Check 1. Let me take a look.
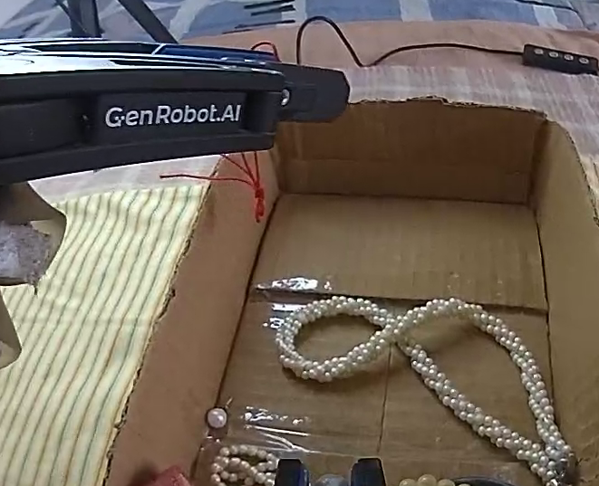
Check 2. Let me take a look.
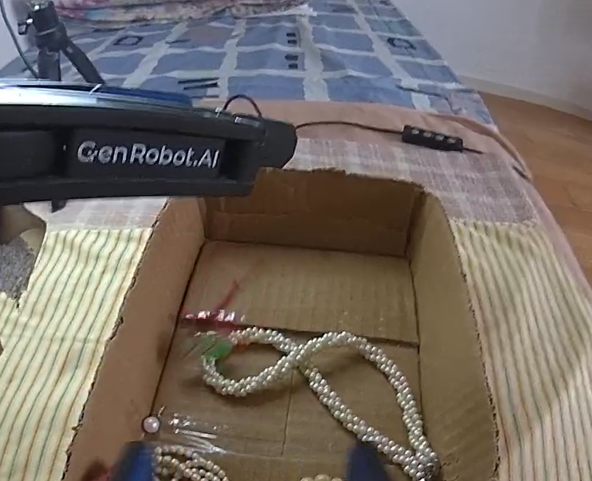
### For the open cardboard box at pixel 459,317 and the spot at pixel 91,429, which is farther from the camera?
the open cardboard box at pixel 459,317

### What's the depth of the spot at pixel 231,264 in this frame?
0.315 meters

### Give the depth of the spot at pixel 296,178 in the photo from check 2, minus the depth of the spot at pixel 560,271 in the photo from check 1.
0.061 meters

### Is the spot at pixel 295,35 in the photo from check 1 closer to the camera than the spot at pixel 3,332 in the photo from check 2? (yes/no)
no

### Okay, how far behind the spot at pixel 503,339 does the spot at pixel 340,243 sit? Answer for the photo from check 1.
0.061 meters

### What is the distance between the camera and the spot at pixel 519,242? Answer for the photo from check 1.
0.283 meters

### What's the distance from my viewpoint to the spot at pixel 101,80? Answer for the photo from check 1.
0.091 meters

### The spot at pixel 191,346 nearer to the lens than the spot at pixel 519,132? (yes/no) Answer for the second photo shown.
yes

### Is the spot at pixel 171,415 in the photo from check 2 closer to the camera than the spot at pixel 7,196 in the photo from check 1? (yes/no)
no

